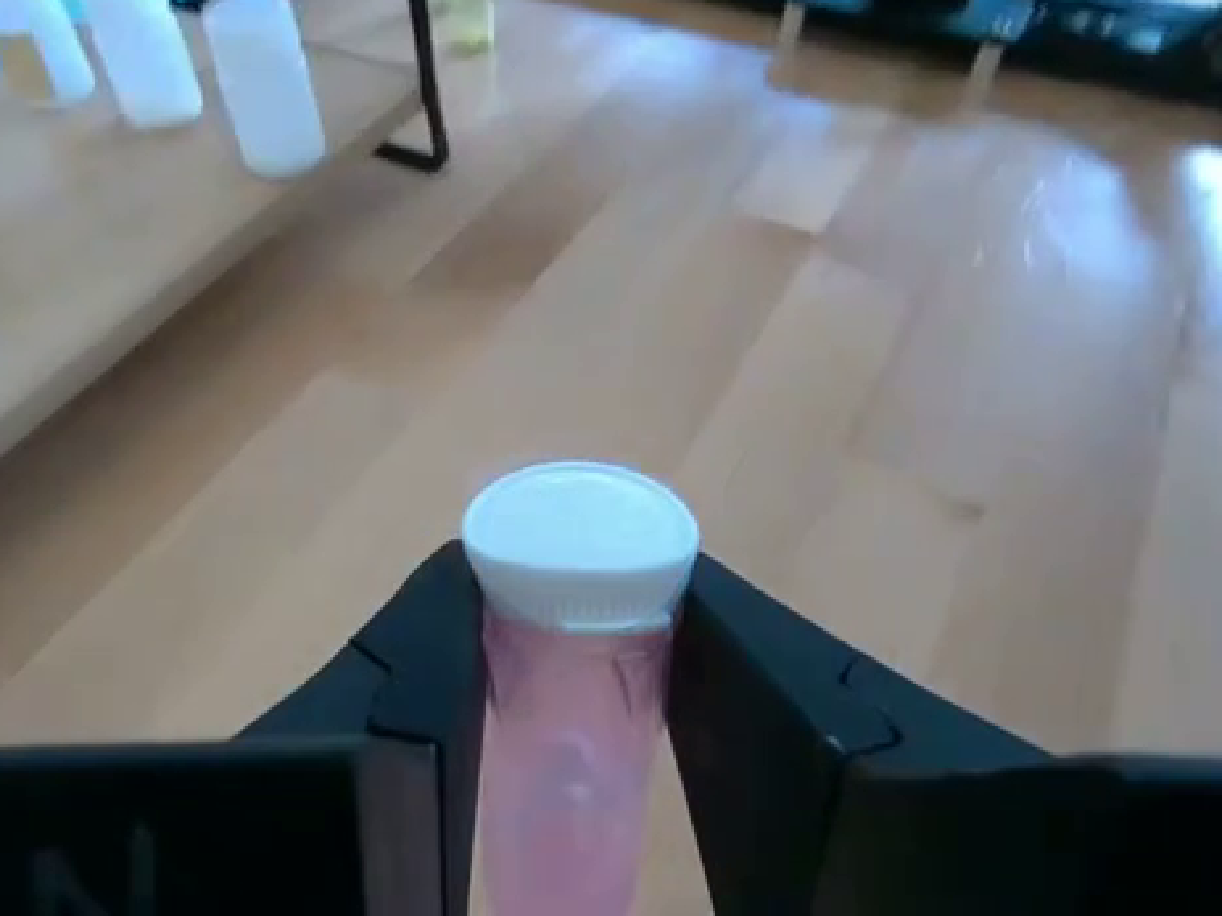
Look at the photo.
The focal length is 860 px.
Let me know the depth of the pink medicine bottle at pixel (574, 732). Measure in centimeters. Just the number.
9.4
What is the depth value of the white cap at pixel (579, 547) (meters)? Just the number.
0.092
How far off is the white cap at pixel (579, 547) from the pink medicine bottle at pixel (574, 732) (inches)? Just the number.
0.8
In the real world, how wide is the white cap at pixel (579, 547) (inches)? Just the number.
1.0
